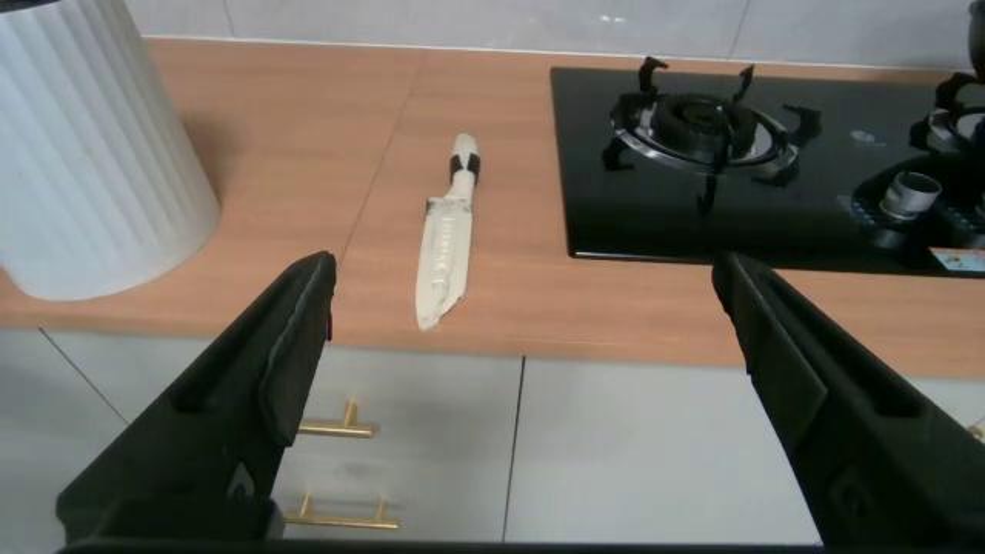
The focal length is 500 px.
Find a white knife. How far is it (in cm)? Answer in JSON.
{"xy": [445, 236], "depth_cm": 39.4}
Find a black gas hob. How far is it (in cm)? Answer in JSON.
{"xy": [739, 154], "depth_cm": 52.0}
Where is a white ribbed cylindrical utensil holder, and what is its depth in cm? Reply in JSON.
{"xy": [85, 146], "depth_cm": 32.6}
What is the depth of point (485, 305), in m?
0.37
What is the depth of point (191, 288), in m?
0.38
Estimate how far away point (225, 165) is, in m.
0.47
